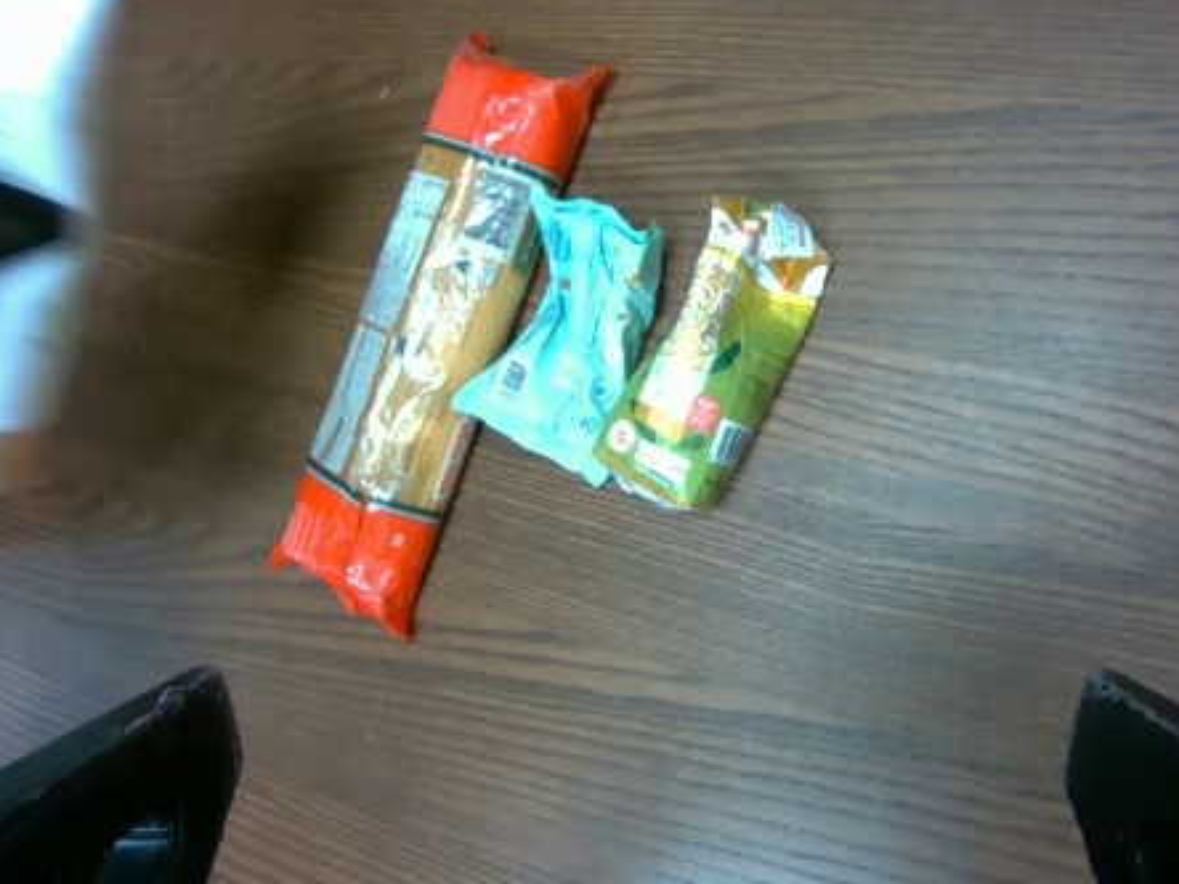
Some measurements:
[request] How far off is the green packet at <689, 415> from whoever took this picture? Give it in cm. Just the number.
[reply] 36.7
[request] How long is the green packet at <689, 415> in actual size? Give it in cm. Just the number.
[reply] 13.9
